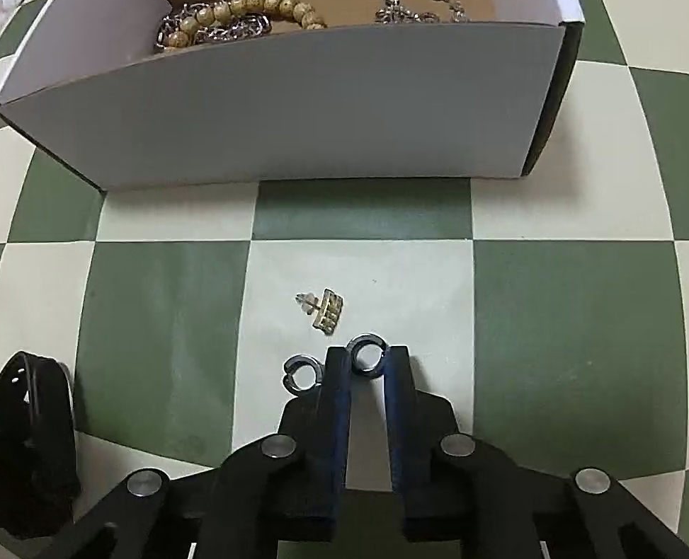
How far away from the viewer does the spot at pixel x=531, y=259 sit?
Depth: 0.131 meters.
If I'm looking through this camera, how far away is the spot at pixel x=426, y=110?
Maybe 0.108 meters.
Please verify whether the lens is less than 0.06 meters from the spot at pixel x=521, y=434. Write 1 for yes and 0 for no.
0
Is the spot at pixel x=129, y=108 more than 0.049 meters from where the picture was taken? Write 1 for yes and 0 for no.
1
